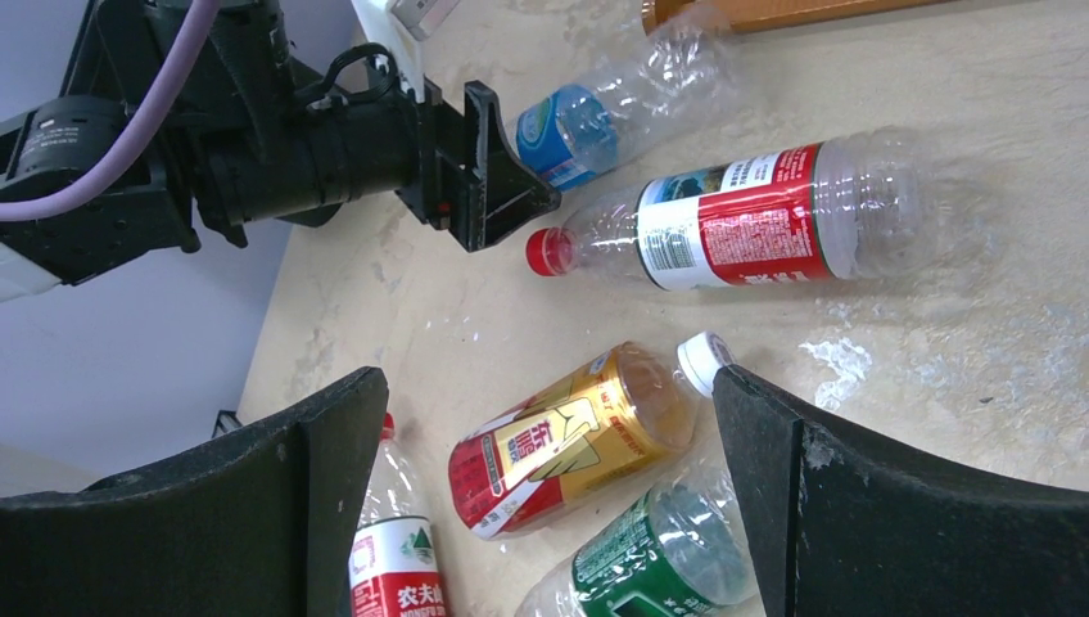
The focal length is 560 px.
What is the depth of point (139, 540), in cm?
6.1
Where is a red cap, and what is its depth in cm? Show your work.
Pixel: (550, 247)
Opposite edges: (549, 228), (549, 275)
Size in the image = 275 - 228 = 47 px
True size: about 3.1 cm
Depth = focal length * true size / size in the image = 560 * 3.1 / 47 = 36.9 cm
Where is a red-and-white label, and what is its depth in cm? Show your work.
Pixel: (727, 230)
Opposite edges: (638, 228), (812, 212)
Size in the image = sqrt((812 - 638)^2 + (228 - 212)^2) = 175 px
True size: about 8.4 cm
Depth = focal length * true size / size in the image = 560 * 8.4 / 175 = 26.9 cm
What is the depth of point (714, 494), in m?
0.230
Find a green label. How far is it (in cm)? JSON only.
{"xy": [629, 585], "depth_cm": 24.7}
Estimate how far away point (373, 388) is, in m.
0.139
